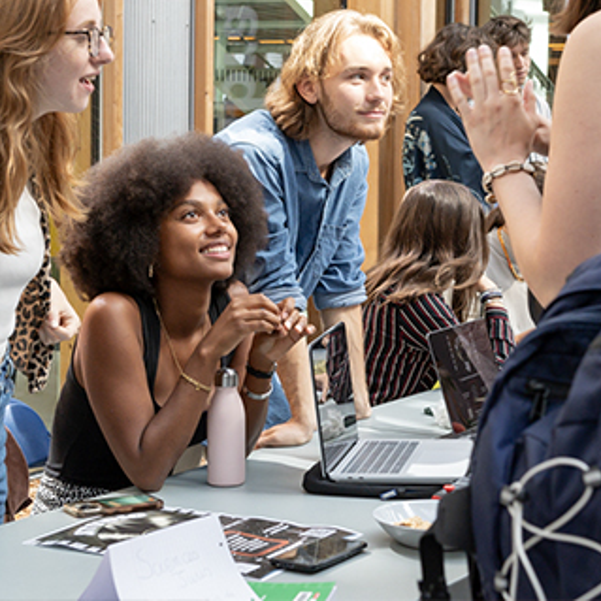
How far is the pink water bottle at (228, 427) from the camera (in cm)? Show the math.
Edge pixels: (226, 367), (226, 487)
Real size parallel to the image plane ~ 23.7 cm
Size in pixels = 487 - 367 = 120 px
Focal length ~ 1060 px
Depth = focal length * real size / size in pixels = 1060 * 23.7 / 120 = 209.3 cm
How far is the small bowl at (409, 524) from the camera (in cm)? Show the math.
Edge pixels: (372, 514), (437, 514)
Real size parallel to the image plane ~ 10.9 cm
Size in pixels = 437 - 372 = 65 px
Depth = focal length * real size / size in pixels = 1060 * 10.9 / 65 = 177.8 cm
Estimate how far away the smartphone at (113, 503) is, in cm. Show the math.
Edge pixels: (63, 509), (161, 499)
Real size parallel to the image plane ~ 17.7 cm
Size in pixels = sqrt((161 - 63)**2 + (509 - 499)**2) = 99 px
Depth = focal length * real size / size in pixels = 1060 * 17.7 / 99 = 189.5 cm
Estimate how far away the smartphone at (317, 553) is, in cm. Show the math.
Edge pixels: (278, 568), (359, 538)
Real size parallel to the image plane ~ 13.4 cm
Size in pixels = sqrt((359 - 278)**2 + (568 - 538)**2) = 86 px
Depth = focal length * real size / size in pixels = 1060 * 13.4 / 86 = 165.2 cm
